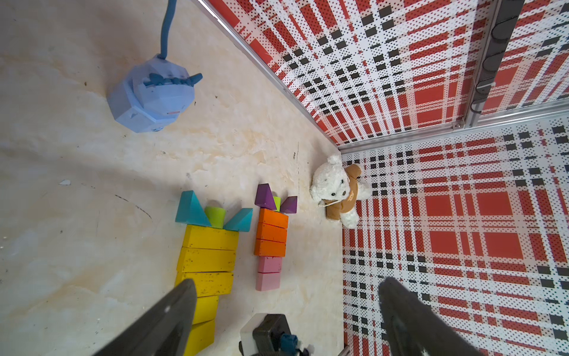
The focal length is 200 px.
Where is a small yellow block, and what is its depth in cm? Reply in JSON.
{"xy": [200, 238], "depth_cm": 29.7}
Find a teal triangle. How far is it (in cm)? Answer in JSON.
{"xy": [190, 215], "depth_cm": 27.2}
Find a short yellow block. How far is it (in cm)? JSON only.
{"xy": [212, 283], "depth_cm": 30.6}
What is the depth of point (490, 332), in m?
0.567
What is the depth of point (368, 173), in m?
0.867
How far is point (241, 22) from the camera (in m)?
0.445
